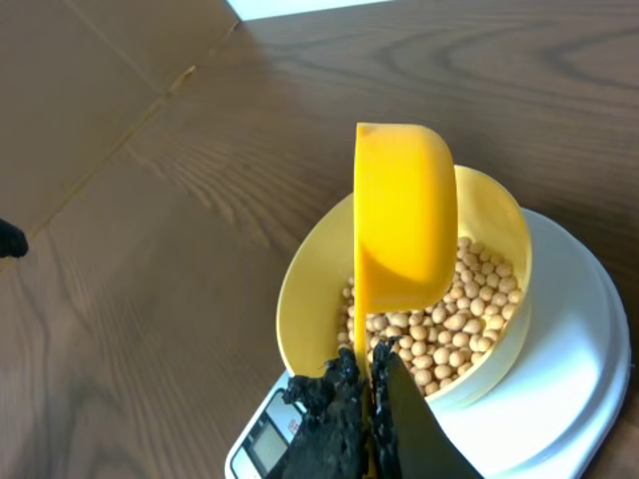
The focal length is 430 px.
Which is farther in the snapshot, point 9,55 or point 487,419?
point 9,55

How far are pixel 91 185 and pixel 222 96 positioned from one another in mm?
304

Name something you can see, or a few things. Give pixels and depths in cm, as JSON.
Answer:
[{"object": "pale yellow bowl", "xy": [312, 306], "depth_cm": 22.4}, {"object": "white scale", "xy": [571, 373], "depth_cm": 16.1}, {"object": "bright yellow scoop", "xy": [401, 212], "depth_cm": 10.8}]

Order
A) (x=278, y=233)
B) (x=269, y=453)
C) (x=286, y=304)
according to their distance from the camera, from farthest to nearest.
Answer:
(x=278, y=233), (x=269, y=453), (x=286, y=304)

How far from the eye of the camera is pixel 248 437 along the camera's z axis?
10.27 inches

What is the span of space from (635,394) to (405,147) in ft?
0.517

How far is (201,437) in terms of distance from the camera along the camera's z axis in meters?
0.307

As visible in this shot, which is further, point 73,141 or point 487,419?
point 73,141

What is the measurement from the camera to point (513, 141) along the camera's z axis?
0.972 feet

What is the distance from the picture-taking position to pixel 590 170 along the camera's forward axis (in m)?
0.248

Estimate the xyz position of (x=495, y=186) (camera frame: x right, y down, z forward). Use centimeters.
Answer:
(7.3, -2.2, 17.2)

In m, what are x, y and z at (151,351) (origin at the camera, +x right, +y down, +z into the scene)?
(-0.150, 0.101, 0.401)

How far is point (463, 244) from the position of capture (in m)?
0.218

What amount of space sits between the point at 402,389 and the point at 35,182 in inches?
34.29

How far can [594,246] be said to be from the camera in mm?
221

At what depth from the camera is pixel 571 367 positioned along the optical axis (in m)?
0.162

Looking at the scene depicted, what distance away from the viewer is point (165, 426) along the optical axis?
33.4 cm

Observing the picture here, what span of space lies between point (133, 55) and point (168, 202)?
1.310ft
